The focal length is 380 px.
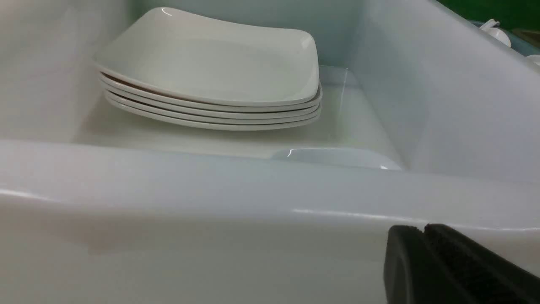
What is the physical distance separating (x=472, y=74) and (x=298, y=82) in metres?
0.18

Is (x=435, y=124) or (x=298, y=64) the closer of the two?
(x=435, y=124)

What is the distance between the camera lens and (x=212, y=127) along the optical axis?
1.221 ft

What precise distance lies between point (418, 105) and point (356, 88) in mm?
161

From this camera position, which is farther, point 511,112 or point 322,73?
point 322,73

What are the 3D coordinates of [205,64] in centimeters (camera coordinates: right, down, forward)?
(-7.7, -10.7, 44.4)

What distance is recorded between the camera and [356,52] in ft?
1.89

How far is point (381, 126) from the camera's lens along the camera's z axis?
1.533 ft

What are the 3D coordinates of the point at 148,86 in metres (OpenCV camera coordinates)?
(-0.112, -0.064, 0.347)

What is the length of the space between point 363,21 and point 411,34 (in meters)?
0.14

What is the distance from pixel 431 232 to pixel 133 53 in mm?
393

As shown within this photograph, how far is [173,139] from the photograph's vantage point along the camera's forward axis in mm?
381

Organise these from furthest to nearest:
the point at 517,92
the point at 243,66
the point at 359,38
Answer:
the point at 359,38, the point at 243,66, the point at 517,92

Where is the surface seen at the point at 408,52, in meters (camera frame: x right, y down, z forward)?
(0.154, -0.117, 0.430)

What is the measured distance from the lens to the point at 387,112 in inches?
18.11

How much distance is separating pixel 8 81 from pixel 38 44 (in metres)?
0.05

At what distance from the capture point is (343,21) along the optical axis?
56.9 cm

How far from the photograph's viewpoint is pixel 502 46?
12.23 inches

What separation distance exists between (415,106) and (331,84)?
16.8 centimetres

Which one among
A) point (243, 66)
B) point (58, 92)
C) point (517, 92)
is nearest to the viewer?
point (517, 92)

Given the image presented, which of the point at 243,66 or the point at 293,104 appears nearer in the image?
the point at 293,104

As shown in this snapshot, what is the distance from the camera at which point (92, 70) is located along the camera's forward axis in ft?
1.32

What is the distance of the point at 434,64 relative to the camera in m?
0.38
